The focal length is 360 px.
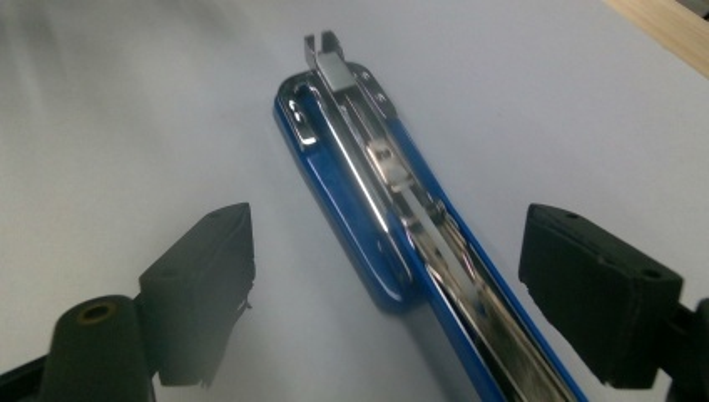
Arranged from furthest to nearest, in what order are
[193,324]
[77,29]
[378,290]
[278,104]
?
[77,29] > [278,104] > [378,290] > [193,324]

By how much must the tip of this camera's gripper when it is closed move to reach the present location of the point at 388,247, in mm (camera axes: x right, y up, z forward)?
(5, -12, 34)

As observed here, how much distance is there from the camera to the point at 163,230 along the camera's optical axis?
16.5 cm

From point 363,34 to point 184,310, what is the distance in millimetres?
220

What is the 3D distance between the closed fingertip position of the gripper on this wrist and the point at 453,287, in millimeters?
36

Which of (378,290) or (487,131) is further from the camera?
(487,131)

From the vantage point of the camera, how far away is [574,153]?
0.196m

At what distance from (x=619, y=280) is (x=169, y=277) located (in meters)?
0.081

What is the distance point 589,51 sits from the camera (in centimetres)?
23.9

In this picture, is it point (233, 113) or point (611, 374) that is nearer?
point (611, 374)

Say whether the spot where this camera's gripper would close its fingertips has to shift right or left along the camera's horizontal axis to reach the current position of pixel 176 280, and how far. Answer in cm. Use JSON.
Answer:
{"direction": "left", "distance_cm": 4.0}

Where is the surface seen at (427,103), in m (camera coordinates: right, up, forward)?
(0.042, 0.056, 0.210)

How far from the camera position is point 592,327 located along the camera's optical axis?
73 millimetres

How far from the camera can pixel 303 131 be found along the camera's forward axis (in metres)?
0.177

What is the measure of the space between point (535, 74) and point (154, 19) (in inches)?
9.84

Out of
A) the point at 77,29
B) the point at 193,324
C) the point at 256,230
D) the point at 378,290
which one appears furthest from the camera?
the point at 77,29

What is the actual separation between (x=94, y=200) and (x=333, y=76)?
0.128 meters

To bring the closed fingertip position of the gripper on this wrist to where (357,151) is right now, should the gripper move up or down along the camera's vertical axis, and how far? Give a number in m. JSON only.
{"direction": "up", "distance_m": 0.028}

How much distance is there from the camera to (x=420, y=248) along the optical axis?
0.434ft

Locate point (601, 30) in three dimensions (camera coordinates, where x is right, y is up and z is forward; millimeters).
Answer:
(171, 117, 250)

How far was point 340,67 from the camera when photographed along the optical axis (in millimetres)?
172

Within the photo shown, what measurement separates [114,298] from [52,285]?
0.121m

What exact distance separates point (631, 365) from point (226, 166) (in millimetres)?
171

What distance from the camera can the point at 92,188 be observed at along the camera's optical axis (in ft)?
0.572

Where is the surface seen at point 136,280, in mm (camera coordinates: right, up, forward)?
(-92, -34, 153)

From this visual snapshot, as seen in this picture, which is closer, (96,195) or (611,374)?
(611,374)

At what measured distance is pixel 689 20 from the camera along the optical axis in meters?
0.294
